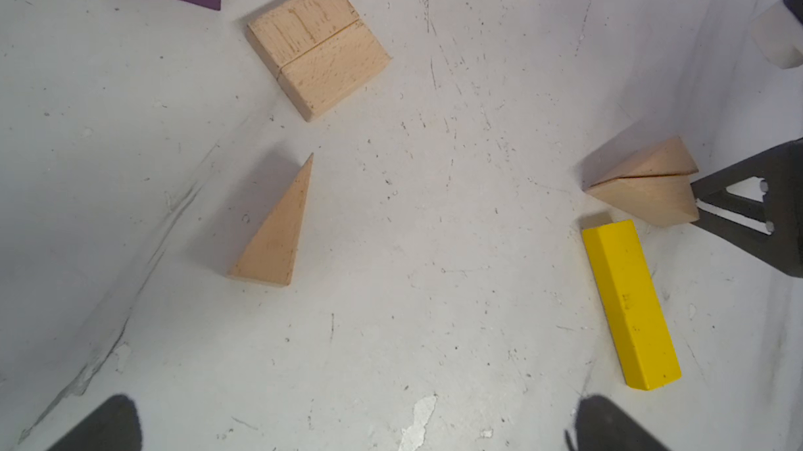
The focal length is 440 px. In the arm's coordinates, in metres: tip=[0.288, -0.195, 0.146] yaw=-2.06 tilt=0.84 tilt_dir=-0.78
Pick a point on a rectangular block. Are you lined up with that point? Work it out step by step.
Rectangular block: at (624, 281)
Spot straight below the gripper: (284, 374)
Offset right in the image ≈ 0.198 m
Offset up in the image ≈ 0.043 m
Image right, in the arm's axes = (cos(yaw), sin(yaw)) = (cos(-2.06), sin(-2.06)) = (-0.470, -0.883)
Image up, in the arm's axes = (-sin(yaw), cos(yaw)) = (0.883, -0.470)
Move = offset right · image right + offset up · image up = 0.198 · (-0.470, -0.883) + 0.043 · (0.883, -0.470) = (-0.055, -0.195) m
Target = tip + move = (0.288, -0.195) + (-0.055, -0.195) = (0.233, -0.390) m
Length of the move = √((-0.055)² + (-0.195)²) = 0.203 m
Lined up (within 0.02 m)? 0.203 ≥ 0.02, so no
